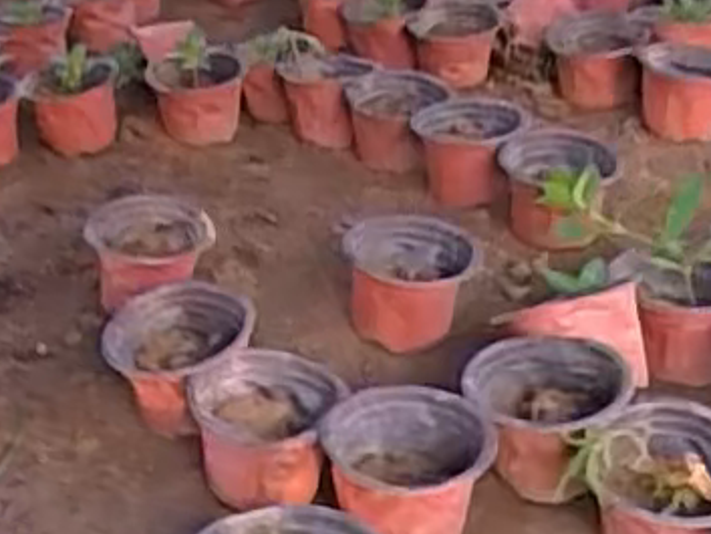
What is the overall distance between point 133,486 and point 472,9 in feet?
2.674

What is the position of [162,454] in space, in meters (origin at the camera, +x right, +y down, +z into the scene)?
(-0.129, 0.126, 0.810)

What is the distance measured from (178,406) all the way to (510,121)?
44.6cm

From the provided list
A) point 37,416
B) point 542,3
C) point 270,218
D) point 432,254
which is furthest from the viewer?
point 542,3

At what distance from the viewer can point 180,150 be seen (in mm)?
1238

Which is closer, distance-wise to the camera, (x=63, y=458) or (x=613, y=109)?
(x=63, y=458)

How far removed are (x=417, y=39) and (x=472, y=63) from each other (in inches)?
2.68

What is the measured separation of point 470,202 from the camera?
3.618 feet

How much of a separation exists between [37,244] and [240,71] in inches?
11.42

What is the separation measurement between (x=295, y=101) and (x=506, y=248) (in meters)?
0.292

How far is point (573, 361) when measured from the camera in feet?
2.700

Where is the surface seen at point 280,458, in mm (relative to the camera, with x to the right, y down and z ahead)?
(-45, 116, 742)

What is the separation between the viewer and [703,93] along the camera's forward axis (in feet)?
4.067

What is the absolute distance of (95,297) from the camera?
3.188 feet

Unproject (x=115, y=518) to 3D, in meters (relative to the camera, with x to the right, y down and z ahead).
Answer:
(-0.151, 0.159, 0.759)

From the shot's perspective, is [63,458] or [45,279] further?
[45,279]

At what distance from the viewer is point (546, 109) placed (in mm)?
1382

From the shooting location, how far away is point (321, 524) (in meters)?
0.684

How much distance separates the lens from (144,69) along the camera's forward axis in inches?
50.42

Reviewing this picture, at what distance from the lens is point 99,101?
118.2 centimetres

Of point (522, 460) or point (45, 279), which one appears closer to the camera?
point (522, 460)

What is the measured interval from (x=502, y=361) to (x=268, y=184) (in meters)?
0.410

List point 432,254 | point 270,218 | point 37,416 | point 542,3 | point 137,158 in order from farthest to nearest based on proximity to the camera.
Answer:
point 542,3, point 137,158, point 270,218, point 432,254, point 37,416
